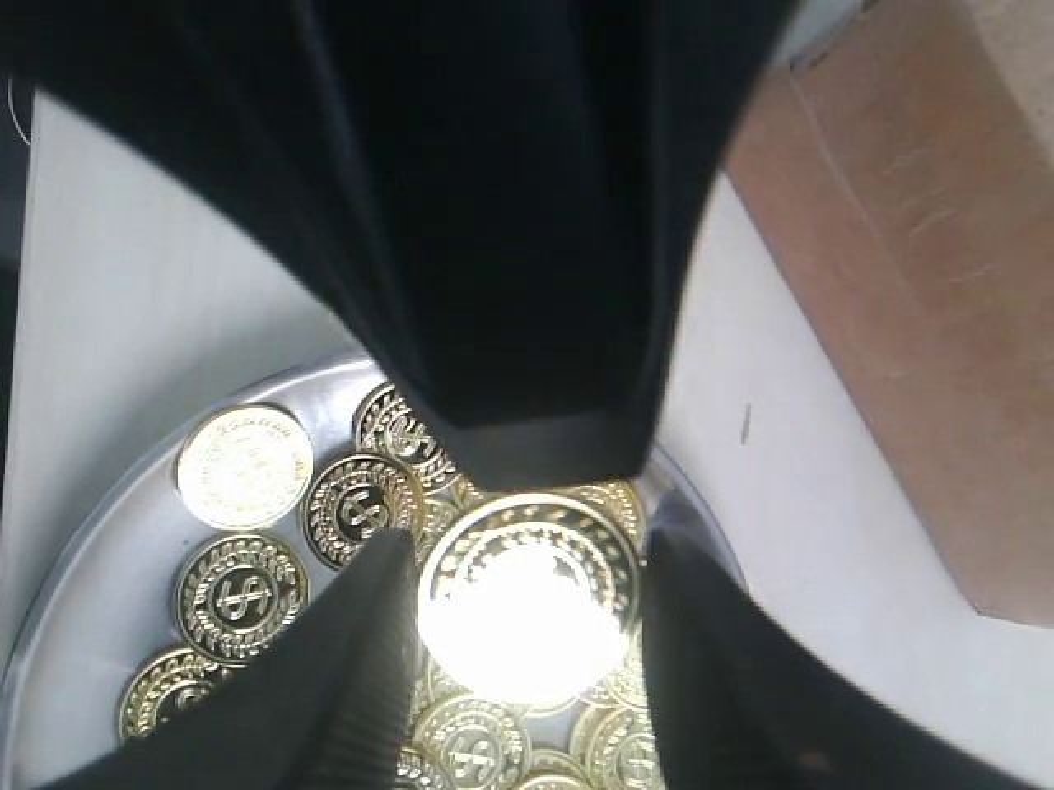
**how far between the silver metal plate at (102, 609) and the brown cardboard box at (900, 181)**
23.3 centimetres

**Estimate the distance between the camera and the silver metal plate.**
20.5 centimetres

